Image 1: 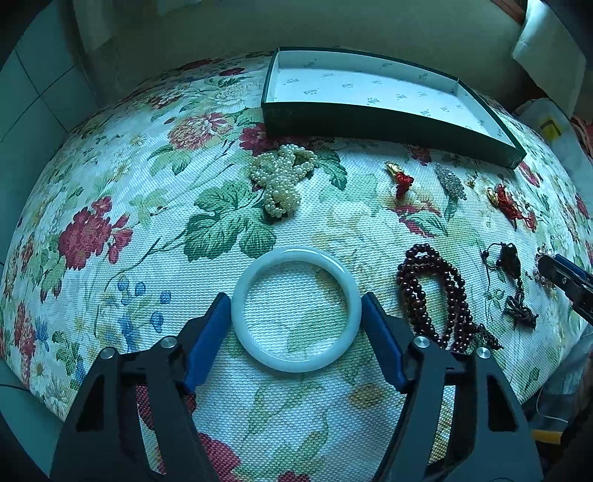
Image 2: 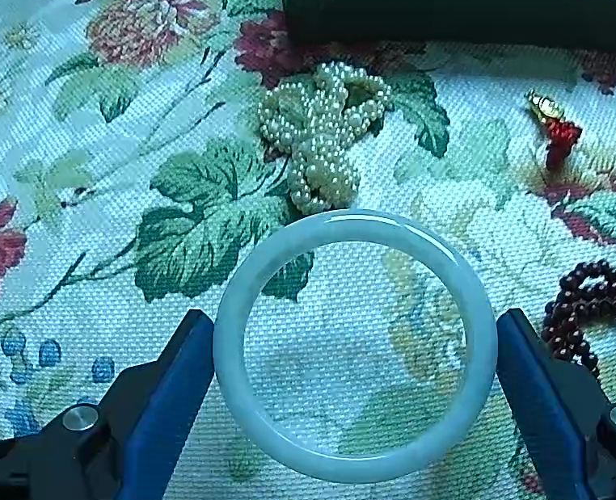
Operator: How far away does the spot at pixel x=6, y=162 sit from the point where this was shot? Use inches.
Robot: 7.6
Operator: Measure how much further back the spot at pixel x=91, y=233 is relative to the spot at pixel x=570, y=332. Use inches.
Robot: 1.6
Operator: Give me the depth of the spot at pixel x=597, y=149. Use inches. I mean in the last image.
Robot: 6.9
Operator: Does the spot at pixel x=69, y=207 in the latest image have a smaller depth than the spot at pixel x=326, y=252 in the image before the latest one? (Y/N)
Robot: N
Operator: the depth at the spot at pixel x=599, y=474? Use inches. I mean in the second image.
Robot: 2.5
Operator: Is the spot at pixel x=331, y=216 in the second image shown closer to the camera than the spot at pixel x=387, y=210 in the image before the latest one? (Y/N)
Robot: Y
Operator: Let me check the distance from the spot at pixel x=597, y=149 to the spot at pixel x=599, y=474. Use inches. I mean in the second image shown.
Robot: 6.1
